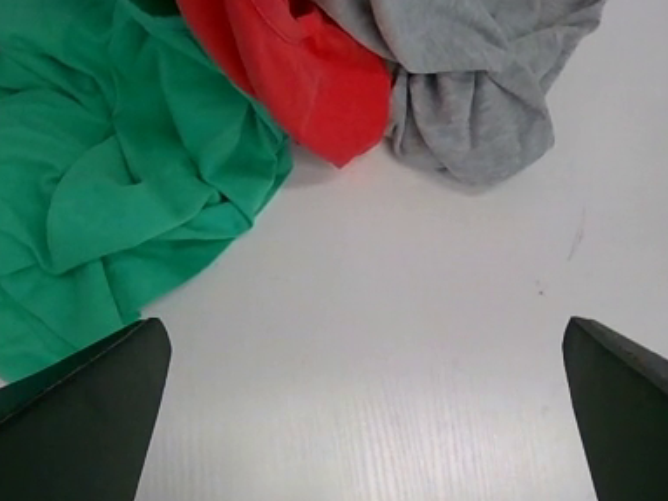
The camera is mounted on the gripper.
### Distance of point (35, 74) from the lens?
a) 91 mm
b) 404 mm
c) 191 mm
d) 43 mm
b)

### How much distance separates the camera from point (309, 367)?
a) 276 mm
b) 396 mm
b)

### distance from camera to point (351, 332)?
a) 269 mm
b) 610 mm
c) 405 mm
c)

